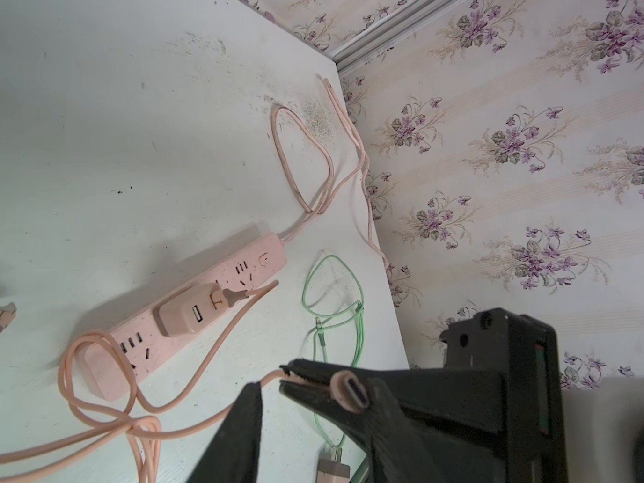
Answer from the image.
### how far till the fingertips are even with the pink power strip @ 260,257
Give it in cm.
25.0 centimeters or so.

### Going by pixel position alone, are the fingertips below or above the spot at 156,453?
In the picture, the fingertips are above the spot at 156,453.

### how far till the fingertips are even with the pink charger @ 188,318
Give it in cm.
12.0 centimeters or so.

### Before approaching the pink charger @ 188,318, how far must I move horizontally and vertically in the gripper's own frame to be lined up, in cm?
The gripper should go 9.7 centimeters left and 8.5 centimeters down.

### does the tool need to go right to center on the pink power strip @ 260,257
no

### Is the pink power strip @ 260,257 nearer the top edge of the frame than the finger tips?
Yes.

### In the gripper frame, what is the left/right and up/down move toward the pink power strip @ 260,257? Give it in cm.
Go 6.5 centimeters left and 12.0 centimeters down.

